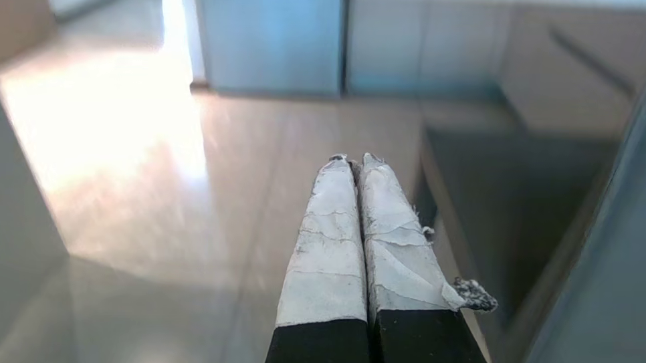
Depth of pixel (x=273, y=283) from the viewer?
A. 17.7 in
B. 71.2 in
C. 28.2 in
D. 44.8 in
D

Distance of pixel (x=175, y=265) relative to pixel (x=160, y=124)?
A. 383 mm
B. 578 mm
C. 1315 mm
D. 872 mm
D

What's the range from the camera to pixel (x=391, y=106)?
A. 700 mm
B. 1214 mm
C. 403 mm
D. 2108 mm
D

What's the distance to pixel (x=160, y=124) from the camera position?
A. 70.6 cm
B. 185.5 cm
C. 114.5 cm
B

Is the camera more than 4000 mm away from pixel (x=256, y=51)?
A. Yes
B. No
B

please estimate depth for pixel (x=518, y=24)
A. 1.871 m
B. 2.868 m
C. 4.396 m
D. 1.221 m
A

